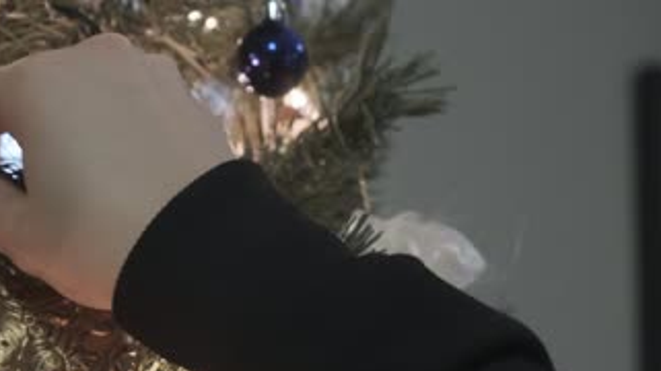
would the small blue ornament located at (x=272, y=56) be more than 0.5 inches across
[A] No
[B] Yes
B

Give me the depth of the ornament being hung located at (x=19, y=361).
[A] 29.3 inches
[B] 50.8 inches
A

